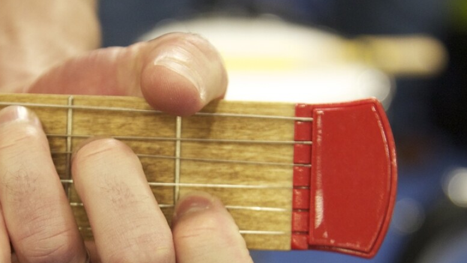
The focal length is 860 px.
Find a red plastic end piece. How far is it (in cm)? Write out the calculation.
Position in the image: (348, 179)
Edges: (342, 252), (353, 101)
Size in pixels = √((353 − 342)² + (252 − 101)²) = 151 px
Physical size ≈ 5.3 cm
Distance = focal length × physical size / size in pixels = 860 × 5.3 / 151 = 30.2 cm
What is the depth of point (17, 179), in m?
0.295
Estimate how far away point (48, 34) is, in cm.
40.7
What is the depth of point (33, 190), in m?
0.298
